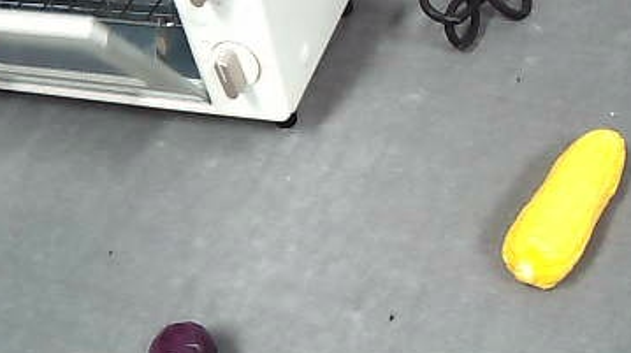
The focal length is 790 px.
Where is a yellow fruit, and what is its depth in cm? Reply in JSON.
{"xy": [549, 234], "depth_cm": 47.5}
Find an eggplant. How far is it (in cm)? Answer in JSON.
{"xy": [181, 350], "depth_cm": 46.6}
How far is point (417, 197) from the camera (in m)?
0.561
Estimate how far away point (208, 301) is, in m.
0.536
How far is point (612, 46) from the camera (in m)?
0.619
